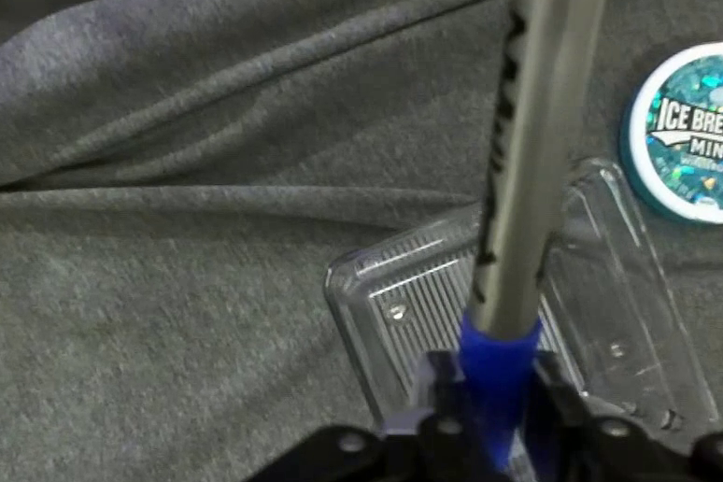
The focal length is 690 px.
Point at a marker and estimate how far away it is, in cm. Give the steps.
Location: (537, 164)
Opposite edges: (484, 213), (558, 227)
Span in pixels = sqrt((558 - 484)^2 + (227 - 213)^2) = 75 px
True span ≈ 1.5 cm
Depth = focal length * true span / span in pixels = 690 * 1.5 / 75 = 13.8 cm
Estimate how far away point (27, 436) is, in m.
0.308
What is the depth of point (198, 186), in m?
0.306
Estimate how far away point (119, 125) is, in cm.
29.5
